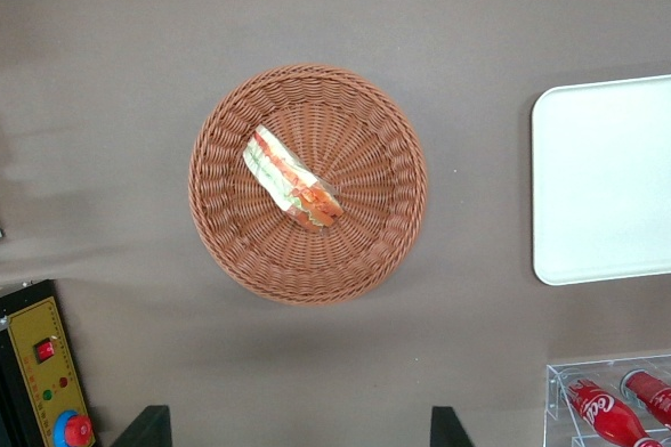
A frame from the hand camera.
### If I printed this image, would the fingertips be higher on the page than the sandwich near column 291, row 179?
No.

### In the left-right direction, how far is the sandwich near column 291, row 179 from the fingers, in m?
0.036 metres left.

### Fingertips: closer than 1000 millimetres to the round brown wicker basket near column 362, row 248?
Yes.

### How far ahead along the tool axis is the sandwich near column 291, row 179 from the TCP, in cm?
33.9 centimetres.

